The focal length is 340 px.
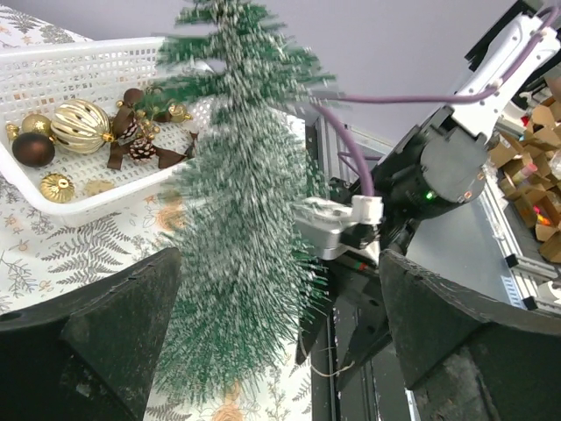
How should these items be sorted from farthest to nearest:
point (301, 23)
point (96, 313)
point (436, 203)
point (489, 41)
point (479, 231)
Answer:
point (479, 231) → point (301, 23) → point (489, 41) → point (436, 203) → point (96, 313)

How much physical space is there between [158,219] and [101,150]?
0.15 metres

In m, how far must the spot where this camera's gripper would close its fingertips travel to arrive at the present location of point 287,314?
0.07

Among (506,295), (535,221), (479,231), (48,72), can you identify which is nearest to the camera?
(48,72)

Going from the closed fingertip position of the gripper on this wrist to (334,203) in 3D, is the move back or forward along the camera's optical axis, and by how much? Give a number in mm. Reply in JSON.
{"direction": "forward", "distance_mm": 99}

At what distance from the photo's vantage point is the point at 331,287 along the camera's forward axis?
322mm

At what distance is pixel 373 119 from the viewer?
870mm

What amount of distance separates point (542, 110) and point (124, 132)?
3453 millimetres

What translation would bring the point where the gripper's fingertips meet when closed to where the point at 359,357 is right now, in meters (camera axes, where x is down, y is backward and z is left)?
(0.107, -0.151, -0.071)

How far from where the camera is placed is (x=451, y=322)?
8.6 cm

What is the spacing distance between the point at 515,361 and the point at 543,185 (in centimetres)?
346.8

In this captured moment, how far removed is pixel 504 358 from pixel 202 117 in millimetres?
634

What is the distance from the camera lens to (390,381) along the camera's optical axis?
20.46 inches

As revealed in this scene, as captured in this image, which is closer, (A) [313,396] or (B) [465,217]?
(A) [313,396]

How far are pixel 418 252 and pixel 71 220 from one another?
633 mm

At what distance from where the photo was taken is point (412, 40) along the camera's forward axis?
2.328ft

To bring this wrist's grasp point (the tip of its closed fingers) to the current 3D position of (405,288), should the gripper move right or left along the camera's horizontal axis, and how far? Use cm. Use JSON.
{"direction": "right", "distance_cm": 4.4}

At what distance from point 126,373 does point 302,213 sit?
16.4 centimetres

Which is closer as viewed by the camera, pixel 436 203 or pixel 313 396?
pixel 436 203

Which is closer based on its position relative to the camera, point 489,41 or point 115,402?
point 115,402

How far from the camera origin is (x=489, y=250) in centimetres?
83.7

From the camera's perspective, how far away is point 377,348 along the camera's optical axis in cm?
31.1

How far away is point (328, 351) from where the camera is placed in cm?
51.5

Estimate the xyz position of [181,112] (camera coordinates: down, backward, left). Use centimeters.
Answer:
(-18.3, -61.7, 18.2)

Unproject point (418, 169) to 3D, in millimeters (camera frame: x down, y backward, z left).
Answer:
(-34, -260, -105)

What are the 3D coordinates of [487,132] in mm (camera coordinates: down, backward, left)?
(-85, -354, -215)

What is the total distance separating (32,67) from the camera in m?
0.47
